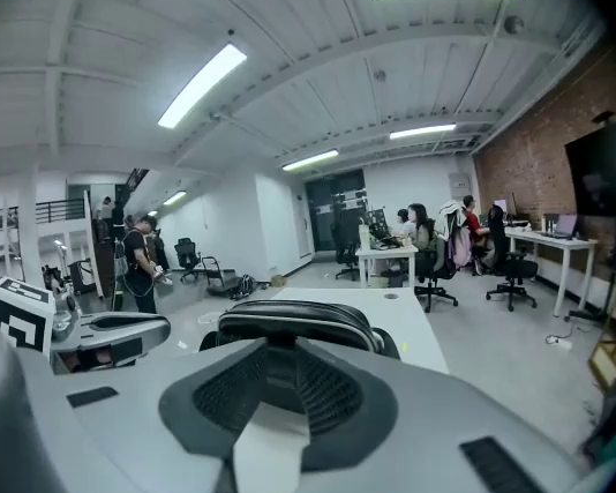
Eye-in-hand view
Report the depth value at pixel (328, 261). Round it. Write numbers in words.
Five hundred seven centimetres.
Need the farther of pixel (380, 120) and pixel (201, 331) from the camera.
Pixel (380, 120).
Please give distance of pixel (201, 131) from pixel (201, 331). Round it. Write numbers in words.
Two hundred ninety centimetres.
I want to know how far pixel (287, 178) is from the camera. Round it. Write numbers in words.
Four hundred forty-seven centimetres.
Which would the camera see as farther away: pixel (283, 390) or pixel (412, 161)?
Pixel (412, 161).
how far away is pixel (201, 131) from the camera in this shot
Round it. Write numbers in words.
Two hundred seven centimetres.
